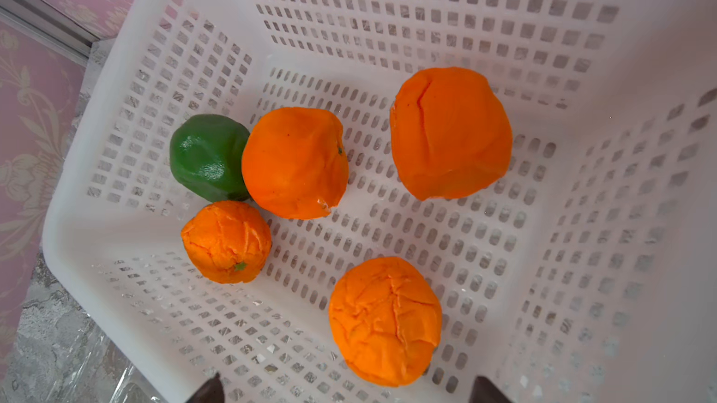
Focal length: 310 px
Input: A vertical partition drawn in the image halfway between the green fruit near column 207, row 142 and the bright orange near column 450, row 129 splits the picture in two. Which part holds the bright orange near column 450, row 129: left or right?
(1) left
(2) right
Output: 2
Input: To blur out the part of the white basket near column 586, row 267 for privacy, which half of the image can stay sharp, left or right?
(1) right
(2) left
Output: 2
Input: To shift the view from the orange fruit near column 293, row 153 toward the bright orange near column 450, row 129, should the camera pan left or right?
(1) right
(2) left
Output: 1
Input: Drag the green fruit near column 207, row 142 horizontally toward the nearest side edge of the frame. Which of its sides is at the back, right or left?
(1) left
(2) right
Output: 2
